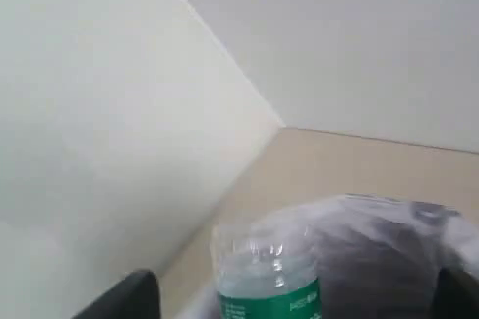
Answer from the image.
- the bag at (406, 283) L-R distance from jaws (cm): right: 8.2
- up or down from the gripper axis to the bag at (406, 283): down
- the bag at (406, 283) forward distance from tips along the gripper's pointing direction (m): 0.196
